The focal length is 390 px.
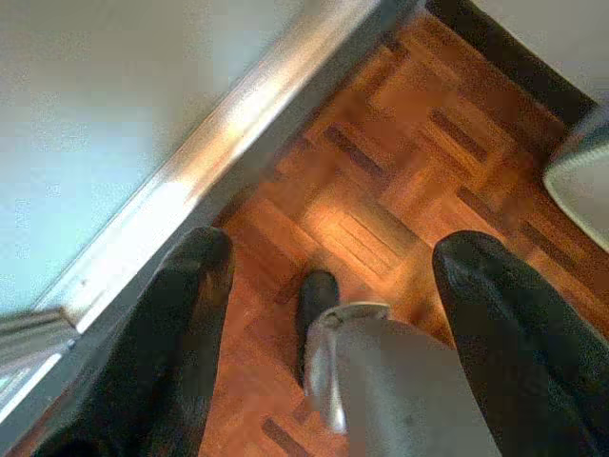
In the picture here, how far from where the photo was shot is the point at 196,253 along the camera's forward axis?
0.267ft

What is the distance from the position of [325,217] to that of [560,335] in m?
0.60

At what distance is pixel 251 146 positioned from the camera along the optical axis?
575 millimetres

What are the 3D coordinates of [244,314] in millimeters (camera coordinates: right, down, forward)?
(-104, 143, 636)

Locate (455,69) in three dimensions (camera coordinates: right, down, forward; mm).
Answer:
(268, -286, 701)

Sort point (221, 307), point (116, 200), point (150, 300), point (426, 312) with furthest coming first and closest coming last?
point (426, 312), point (116, 200), point (221, 307), point (150, 300)

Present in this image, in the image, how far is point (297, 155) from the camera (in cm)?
67.0

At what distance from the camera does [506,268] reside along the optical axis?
0.08 metres

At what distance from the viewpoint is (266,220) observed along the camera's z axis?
0.66 m

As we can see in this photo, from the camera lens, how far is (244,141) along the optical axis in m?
0.57

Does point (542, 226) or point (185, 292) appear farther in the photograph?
point (542, 226)

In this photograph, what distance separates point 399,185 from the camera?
67.5cm

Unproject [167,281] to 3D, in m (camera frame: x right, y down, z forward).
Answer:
(-0.026, 0.010, 0.071)

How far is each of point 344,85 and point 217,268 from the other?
2.153 feet

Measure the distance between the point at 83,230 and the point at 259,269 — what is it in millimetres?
265

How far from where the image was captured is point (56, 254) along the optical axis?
19.26 inches

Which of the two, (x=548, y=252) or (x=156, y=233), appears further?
(x=548, y=252)

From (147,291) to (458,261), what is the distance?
0.217 feet

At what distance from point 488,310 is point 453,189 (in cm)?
64.9

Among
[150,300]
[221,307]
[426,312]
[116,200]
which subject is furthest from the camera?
[426,312]

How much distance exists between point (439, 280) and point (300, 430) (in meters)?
0.61

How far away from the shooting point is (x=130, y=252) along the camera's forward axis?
55.0cm

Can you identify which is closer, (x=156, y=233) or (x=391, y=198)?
(x=156, y=233)
